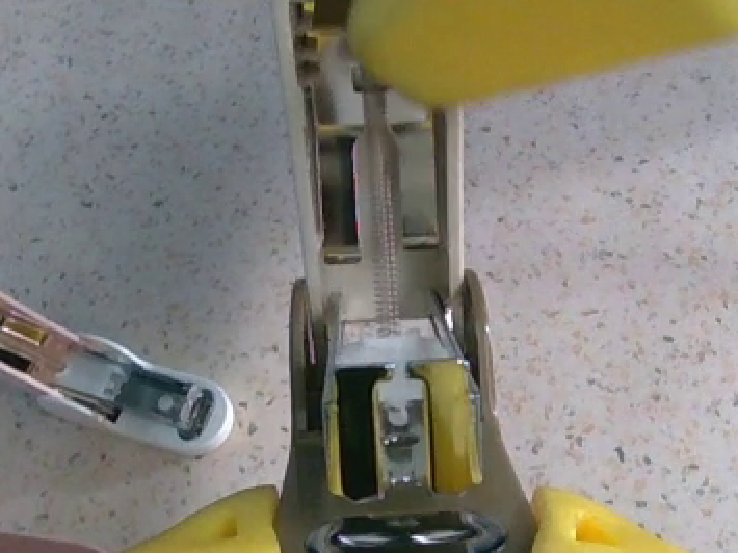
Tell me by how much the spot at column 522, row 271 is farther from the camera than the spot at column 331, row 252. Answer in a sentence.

The difference in camera distance, the spot at column 522, row 271 minus the spot at column 331, row 252, is 21.5 cm.

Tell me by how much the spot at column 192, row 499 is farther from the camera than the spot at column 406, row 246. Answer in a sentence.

The difference in camera distance, the spot at column 192, row 499 minus the spot at column 406, row 246, is 18.6 cm.

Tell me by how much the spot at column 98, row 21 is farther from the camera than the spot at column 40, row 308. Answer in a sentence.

The difference in camera distance, the spot at column 98, row 21 minus the spot at column 40, row 308, is 7.5 cm.

